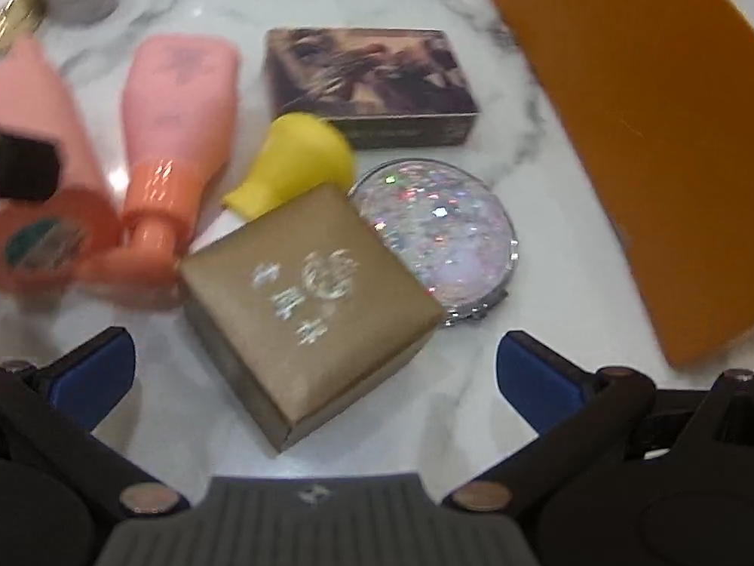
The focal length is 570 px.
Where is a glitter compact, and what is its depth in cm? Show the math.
Location: (436, 232)
Endpoints: (392, 161), (503, 298)
Apparent size = √((503 − 392)² + (298 − 161)²) = 176 px
True size ≈ 7.0 cm
Distance from the camera = focal length × true size / apparent size = 570 × 7.0 / 176 = 22.7 cm
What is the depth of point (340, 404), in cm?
16.1
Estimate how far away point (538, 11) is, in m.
0.28
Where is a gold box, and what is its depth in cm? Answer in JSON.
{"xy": [312, 304], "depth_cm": 15.4}
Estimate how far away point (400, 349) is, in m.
0.15
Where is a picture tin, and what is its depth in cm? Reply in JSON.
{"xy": [372, 85], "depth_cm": 23.5}
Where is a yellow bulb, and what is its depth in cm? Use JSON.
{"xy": [297, 164], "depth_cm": 19.6}
